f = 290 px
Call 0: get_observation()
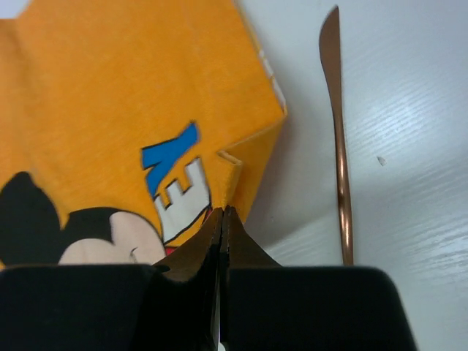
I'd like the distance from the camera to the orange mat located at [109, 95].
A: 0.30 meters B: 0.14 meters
A: 0.30 meters
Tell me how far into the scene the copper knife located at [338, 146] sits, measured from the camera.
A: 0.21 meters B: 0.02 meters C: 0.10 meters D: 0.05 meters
A: 0.21 meters
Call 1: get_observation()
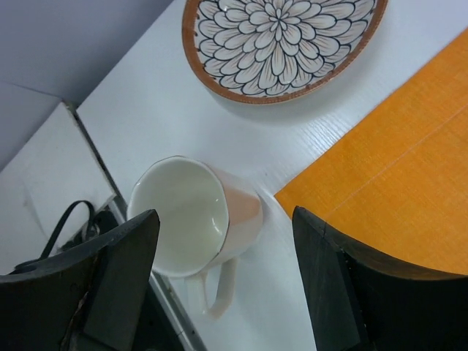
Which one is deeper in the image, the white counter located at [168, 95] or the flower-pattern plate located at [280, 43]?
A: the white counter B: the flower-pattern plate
A: the white counter
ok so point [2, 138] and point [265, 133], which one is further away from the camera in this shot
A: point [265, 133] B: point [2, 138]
B: point [2, 138]
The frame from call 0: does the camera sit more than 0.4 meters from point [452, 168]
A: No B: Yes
A: No
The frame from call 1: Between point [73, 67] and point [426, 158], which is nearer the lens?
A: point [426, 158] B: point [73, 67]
A: point [426, 158]
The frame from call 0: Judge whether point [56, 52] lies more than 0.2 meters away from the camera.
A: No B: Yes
B: Yes
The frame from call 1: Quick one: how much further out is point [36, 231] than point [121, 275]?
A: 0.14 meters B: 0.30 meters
B: 0.30 meters
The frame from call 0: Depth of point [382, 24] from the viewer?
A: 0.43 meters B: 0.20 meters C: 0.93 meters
B: 0.20 meters
